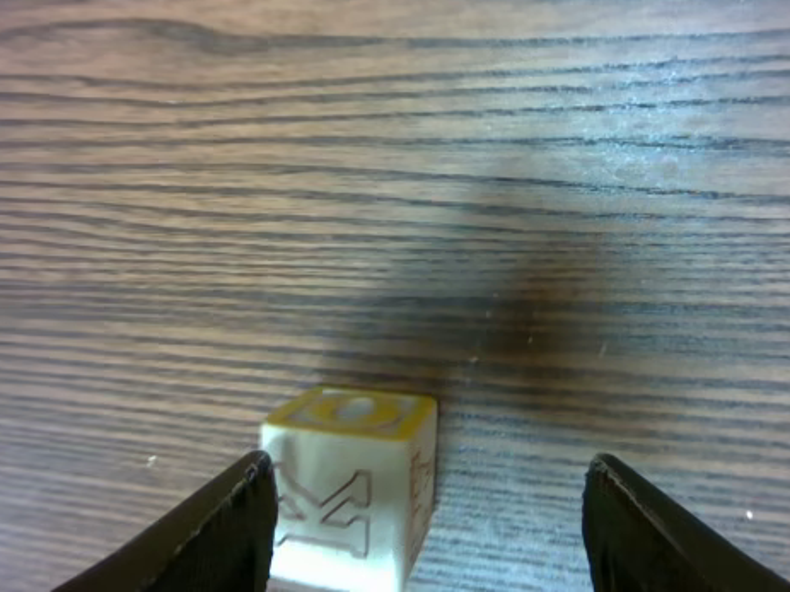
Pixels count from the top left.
gap between jaw tips and the pale block?
17 mm
